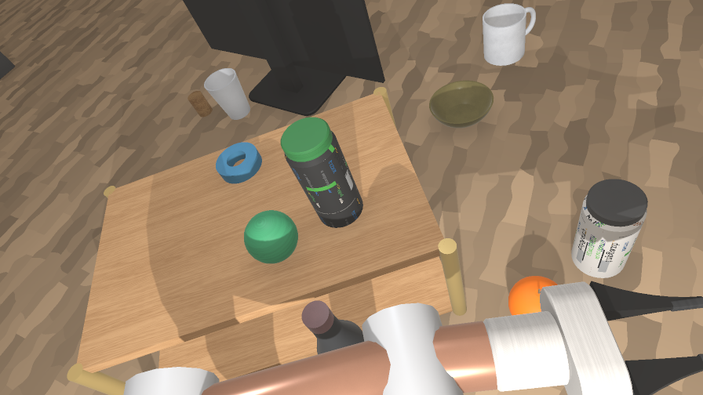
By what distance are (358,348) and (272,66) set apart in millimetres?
808

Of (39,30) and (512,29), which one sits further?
(39,30)

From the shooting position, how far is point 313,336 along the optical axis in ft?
2.22

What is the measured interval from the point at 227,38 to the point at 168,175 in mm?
514

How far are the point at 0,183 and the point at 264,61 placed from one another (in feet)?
2.58

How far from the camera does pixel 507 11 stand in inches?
36.70

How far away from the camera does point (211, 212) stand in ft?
2.14

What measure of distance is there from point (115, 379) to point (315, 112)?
653mm

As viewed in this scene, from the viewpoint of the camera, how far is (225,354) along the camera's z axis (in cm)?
69.7

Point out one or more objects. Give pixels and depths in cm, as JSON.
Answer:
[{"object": "mug", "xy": [505, 38], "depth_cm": 89.6}, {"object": "cup", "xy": [229, 93], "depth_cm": 101.5}, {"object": "ball", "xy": [271, 237], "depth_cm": 51.9}, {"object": "cylinder", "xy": [200, 103], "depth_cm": 109.9}]

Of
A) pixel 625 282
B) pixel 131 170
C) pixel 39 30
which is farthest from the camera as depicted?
pixel 39 30

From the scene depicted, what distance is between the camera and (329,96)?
103.9 centimetres

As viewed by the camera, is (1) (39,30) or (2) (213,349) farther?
(1) (39,30)

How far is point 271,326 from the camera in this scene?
0.71 metres

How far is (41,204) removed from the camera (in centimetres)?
109.1

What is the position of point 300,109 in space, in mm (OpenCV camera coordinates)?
(-119, -205, 1027)

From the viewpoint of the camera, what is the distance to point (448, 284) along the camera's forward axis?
0.58 m

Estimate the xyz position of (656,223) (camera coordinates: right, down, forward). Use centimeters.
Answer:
(45.2, 3.9, 65.6)
